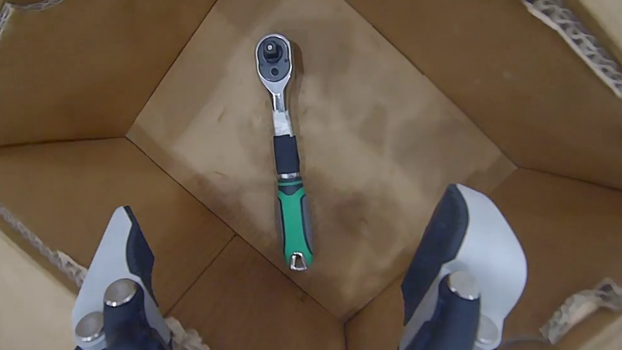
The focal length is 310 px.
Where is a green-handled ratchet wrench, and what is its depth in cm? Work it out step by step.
Pixel: (275, 56)
Edge pixels: (271, 34), (302, 270)
Apparent span = sqrt((302 - 271)**2 + (270 - 34)**2) = 238 px
Actual span ~ 20.8 cm
Depth = focal length * actual span / apparent span = 310 * 20.8 / 238 = 27.1 cm
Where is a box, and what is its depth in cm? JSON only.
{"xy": [97, 0], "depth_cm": 17.2}
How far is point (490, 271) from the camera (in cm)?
8.0
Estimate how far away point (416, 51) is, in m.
0.24
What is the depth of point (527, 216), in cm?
21.7
